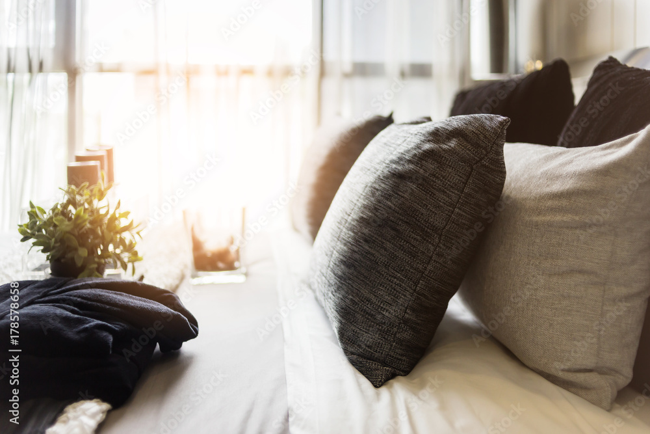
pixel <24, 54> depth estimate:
2.42 m
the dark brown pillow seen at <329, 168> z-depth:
1.76 m
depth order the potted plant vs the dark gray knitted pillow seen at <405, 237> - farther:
The potted plant
